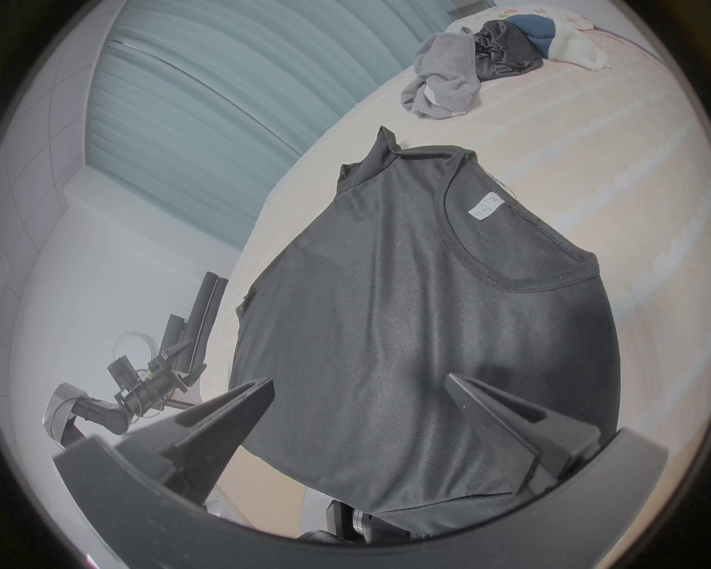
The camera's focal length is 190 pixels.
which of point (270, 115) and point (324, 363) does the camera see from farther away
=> Point (270, 115).
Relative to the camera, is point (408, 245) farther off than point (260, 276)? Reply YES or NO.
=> NO.
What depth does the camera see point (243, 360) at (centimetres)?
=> 37.7 cm.
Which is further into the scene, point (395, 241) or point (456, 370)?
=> Point (395, 241).
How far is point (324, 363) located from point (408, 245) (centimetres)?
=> 16.6 cm.
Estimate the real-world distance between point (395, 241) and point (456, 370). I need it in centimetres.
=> 14.8 cm.
